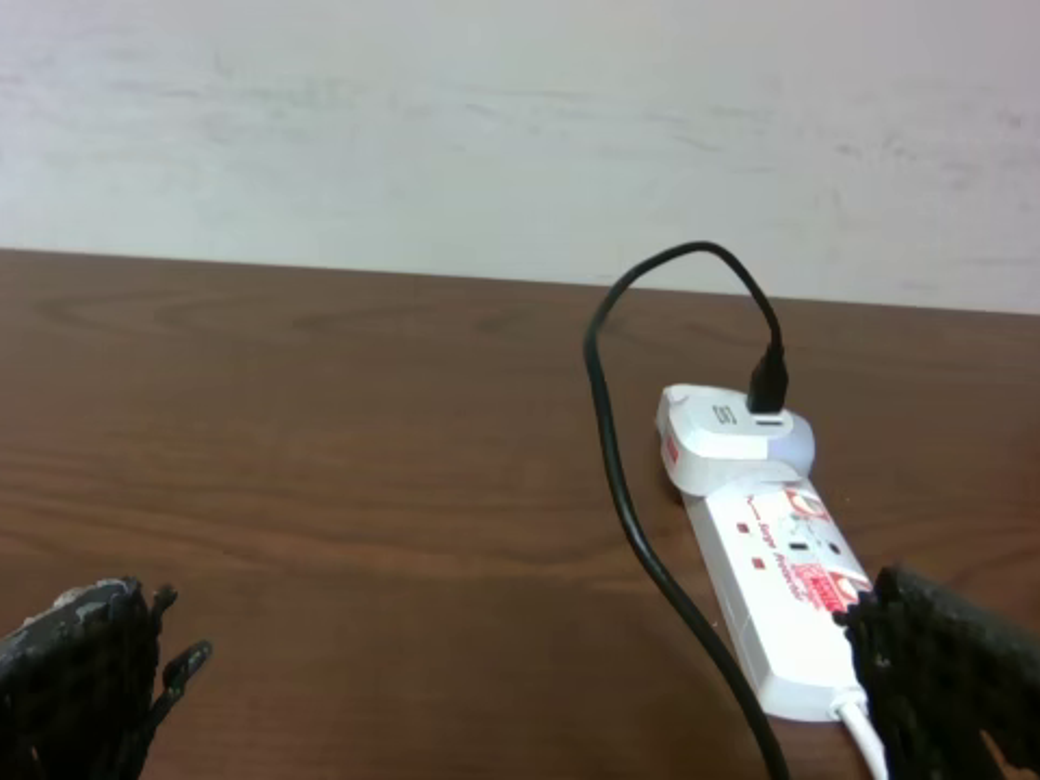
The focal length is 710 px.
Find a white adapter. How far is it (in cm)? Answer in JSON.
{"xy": [787, 573], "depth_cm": 30.9}
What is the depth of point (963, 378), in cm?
53.1
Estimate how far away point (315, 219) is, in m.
0.60
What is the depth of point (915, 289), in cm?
63.4
